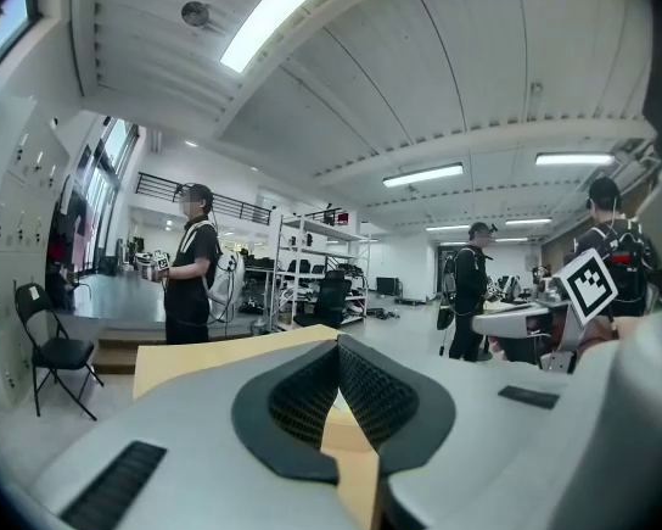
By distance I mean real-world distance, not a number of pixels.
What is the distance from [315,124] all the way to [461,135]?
5.803 feet

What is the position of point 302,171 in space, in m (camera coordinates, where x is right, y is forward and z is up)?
(-0.508, 2.959, 1.644)

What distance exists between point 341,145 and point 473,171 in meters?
2.188

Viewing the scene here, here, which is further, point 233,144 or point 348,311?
point 348,311

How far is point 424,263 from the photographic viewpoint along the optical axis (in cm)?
514.2

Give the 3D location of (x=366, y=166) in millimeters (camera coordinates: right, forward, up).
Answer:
(536, 2478, 1468)

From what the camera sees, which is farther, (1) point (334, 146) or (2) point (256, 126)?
(1) point (334, 146)

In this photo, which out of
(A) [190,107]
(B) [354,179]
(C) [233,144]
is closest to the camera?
(A) [190,107]

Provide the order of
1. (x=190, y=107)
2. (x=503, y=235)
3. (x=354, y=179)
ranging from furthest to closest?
(x=503, y=235), (x=354, y=179), (x=190, y=107)

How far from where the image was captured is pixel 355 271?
3.554m

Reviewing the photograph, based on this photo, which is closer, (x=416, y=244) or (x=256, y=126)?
(x=256, y=126)

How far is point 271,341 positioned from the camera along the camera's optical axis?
33.14 inches

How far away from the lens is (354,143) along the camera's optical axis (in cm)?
212.8

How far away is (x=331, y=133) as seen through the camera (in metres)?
1.972

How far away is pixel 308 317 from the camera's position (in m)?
2.310

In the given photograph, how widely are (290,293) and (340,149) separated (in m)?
2.204

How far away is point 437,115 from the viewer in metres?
1.428

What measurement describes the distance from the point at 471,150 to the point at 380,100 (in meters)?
1.271

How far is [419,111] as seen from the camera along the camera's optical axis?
4.715 feet

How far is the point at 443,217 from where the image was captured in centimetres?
457.3

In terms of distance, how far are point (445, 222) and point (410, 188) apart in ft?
9.926

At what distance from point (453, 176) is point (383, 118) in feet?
5.778

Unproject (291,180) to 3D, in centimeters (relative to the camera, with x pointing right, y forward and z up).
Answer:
(-67.9, 289.4, 142.6)
